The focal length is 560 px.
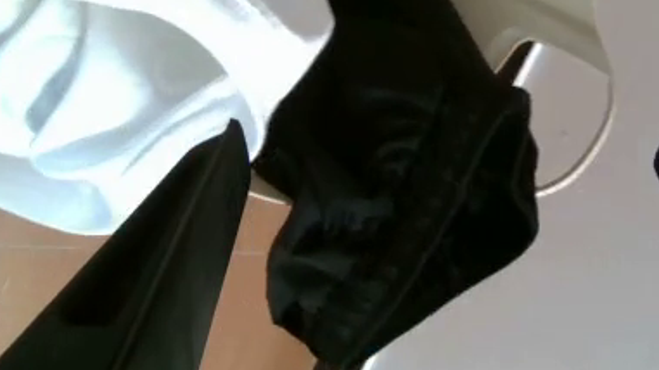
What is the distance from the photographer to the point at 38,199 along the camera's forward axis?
10.01 inches

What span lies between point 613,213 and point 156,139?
74.4cm

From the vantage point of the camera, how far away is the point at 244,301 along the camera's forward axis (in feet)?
2.819

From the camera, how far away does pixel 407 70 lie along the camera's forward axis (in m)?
0.331

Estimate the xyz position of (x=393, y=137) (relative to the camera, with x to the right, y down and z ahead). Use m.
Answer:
(0.040, -0.029, 0.341)

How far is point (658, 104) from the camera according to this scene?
0.766 metres

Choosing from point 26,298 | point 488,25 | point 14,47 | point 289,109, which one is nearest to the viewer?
point 14,47

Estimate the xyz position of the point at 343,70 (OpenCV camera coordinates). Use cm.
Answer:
(0.9, -6.9, 33.9)

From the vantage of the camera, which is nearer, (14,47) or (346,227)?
(14,47)

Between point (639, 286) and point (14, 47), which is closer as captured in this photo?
point (14, 47)

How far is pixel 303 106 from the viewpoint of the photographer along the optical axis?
1.090 ft

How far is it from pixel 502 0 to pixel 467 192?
0.735 ft

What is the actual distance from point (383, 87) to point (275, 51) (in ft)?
0.431

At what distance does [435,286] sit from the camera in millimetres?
389

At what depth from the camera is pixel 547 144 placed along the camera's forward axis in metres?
0.891

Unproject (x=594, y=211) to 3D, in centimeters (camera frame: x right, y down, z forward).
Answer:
(40.1, 4.1, 80.9)

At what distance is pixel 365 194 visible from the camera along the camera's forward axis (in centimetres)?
33.7

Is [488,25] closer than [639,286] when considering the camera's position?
Yes

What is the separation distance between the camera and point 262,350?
0.947 metres

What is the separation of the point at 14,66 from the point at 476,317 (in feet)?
2.736

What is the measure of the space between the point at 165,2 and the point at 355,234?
7.98 inches

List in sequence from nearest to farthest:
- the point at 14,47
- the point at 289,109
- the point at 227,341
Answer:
the point at 14,47 → the point at 289,109 → the point at 227,341
